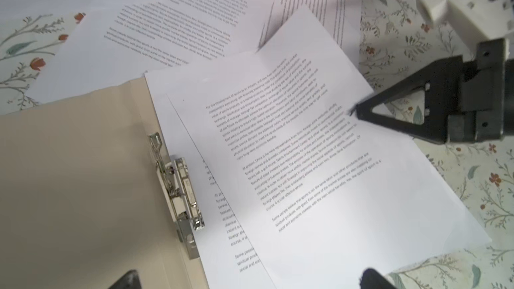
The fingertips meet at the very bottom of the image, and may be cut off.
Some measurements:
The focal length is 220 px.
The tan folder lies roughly 23.1 cm from the fingertips.
